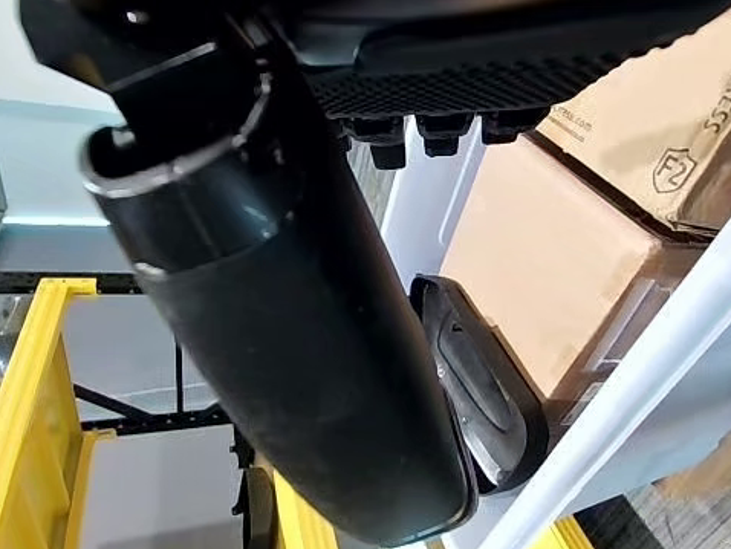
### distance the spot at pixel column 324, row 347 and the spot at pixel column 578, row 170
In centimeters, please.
Estimated: 43.7 centimeters.

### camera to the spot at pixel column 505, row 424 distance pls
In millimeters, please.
Estimated at 465 millimeters.

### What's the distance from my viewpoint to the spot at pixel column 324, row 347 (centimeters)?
It's 6.6 centimeters away.

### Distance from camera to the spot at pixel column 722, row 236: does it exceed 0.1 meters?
yes

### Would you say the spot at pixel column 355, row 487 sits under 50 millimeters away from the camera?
no

